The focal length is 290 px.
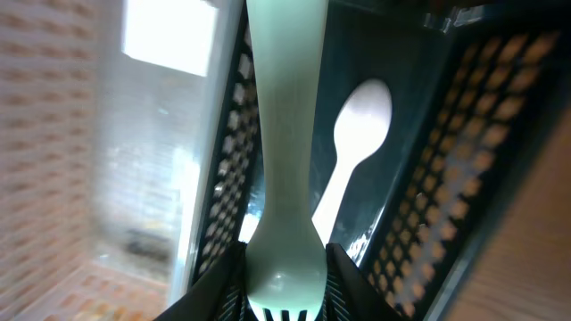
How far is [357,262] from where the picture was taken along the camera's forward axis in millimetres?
224

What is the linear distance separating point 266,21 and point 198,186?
0.080 metres

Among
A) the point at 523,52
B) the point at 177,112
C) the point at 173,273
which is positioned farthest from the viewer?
the point at 173,273

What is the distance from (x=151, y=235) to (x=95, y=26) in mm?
161

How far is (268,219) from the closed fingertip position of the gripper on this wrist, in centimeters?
1.8

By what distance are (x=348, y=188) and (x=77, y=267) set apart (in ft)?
0.785

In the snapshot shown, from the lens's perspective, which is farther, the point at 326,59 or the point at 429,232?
the point at 326,59

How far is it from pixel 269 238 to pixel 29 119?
0.171 metres

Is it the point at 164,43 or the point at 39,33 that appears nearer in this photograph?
the point at 39,33

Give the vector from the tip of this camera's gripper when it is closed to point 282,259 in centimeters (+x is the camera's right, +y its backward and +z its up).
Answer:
(0.0, 0.9, 0.5)

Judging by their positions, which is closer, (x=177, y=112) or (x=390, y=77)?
(x=390, y=77)

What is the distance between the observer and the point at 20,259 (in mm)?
189

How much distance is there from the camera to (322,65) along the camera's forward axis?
185mm

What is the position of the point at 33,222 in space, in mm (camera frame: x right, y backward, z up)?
(-166, -191, -42)

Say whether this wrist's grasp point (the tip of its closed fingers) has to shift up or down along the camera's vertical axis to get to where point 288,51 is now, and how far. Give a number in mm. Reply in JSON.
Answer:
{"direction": "up", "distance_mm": 62}

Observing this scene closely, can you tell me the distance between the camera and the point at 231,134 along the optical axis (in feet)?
0.440

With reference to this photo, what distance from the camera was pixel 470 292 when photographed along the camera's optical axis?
0.226 meters

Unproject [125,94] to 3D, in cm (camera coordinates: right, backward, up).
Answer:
(-11.3, -20.6, 4.6)

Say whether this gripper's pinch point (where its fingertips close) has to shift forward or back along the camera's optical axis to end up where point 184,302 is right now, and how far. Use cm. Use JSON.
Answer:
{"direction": "back", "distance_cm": 3.3}

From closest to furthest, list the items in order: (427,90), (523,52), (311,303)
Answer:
(311,303)
(523,52)
(427,90)

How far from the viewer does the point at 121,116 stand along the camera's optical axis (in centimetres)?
21.2

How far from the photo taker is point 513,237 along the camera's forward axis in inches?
8.24

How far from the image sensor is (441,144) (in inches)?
6.41

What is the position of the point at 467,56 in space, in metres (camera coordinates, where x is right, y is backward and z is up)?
(0.101, -0.157, 0.056)

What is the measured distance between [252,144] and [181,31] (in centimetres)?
8.9

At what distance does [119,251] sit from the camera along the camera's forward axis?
0.822 ft

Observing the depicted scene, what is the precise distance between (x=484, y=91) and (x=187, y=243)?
160 mm
